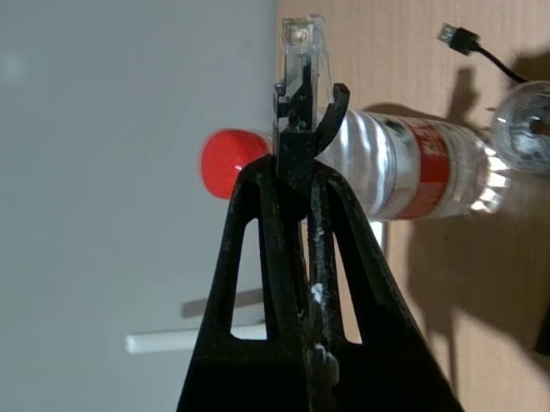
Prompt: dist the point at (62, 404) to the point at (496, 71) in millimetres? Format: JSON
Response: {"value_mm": 417}

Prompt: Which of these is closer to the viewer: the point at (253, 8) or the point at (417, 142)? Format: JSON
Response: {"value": "point at (417, 142)"}

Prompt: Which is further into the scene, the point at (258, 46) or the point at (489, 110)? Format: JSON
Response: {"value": "point at (258, 46)"}

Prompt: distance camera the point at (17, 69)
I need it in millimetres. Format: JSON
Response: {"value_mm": 382}

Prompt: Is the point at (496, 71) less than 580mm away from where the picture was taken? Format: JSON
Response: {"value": true}

